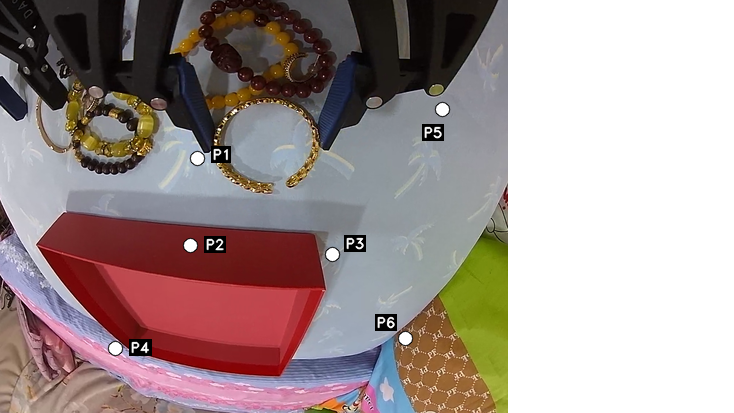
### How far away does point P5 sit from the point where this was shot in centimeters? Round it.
About 10 cm

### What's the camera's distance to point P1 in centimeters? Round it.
About 14 cm

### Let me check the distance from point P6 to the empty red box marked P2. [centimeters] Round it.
About 36 cm

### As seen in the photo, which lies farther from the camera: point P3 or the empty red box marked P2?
Point P3

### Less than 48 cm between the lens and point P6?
Yes

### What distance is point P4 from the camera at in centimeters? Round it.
About 36 cm

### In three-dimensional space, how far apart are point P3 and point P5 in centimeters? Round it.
About 14 cm

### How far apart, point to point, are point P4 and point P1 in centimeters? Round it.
About 50 cm

